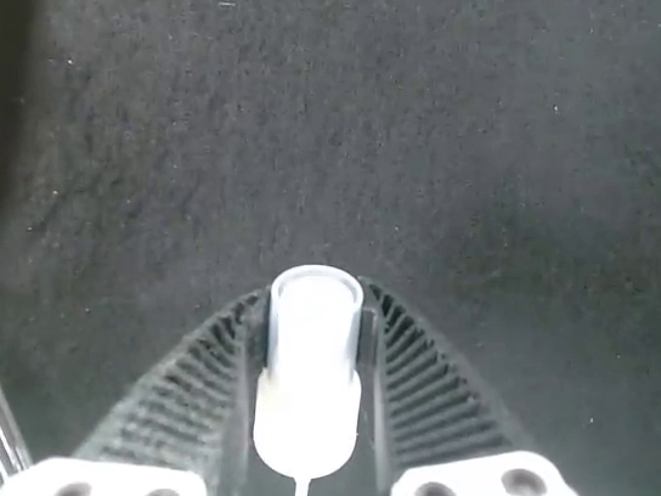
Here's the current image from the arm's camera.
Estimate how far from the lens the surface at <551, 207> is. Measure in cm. 21.7 cm
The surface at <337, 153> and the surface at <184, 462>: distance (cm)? 15.6 cm
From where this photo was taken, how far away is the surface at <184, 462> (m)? 0.084 m
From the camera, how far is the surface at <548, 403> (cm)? 21.0 cm
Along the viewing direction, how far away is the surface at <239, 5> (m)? 0.228 m
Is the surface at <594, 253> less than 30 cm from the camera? Yep
